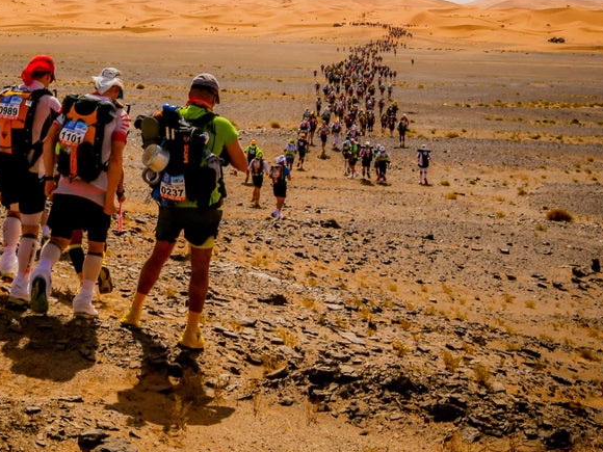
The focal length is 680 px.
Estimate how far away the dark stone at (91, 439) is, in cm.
421.5
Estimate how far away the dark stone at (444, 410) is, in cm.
500.8
